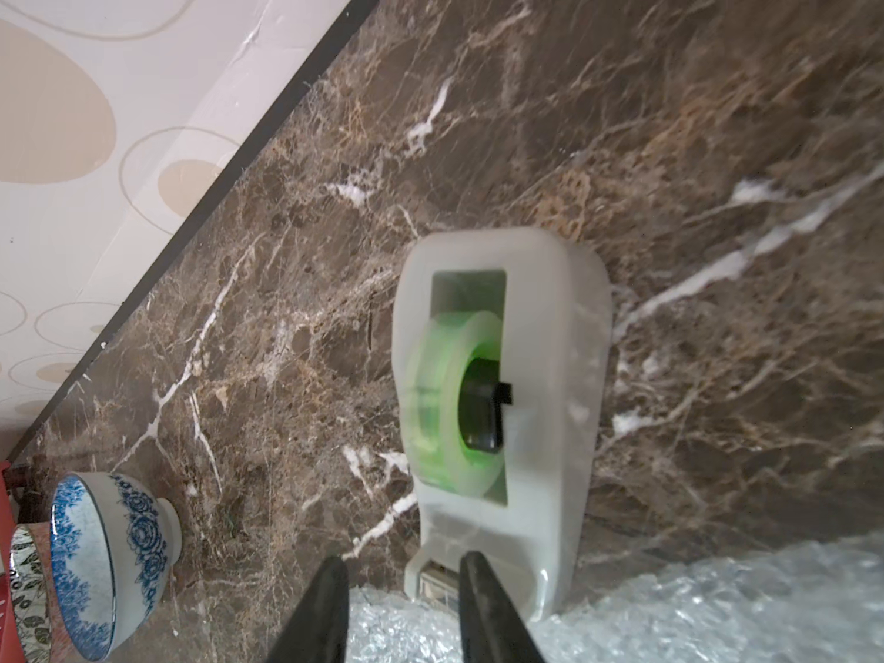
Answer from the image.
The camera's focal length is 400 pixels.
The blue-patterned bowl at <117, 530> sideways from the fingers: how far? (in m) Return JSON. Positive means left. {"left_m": 0.18}
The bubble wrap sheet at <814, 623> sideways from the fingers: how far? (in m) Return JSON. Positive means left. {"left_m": -0.11}
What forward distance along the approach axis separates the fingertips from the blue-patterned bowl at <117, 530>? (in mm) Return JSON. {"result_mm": 108}
